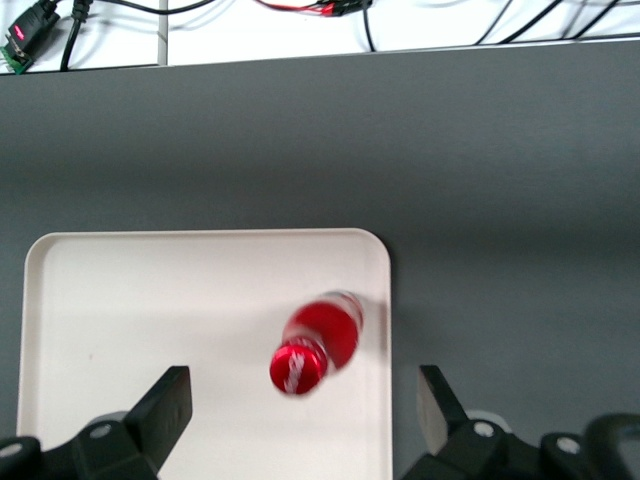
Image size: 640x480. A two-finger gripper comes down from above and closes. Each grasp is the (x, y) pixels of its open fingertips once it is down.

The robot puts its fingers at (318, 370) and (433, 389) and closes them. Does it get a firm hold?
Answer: No

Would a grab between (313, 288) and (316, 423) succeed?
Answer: Yes

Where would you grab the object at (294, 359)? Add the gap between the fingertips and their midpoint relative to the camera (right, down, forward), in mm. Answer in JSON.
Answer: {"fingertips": [[277, 319], [350, 370]], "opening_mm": 51, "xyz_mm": [-6, 59, 220]}

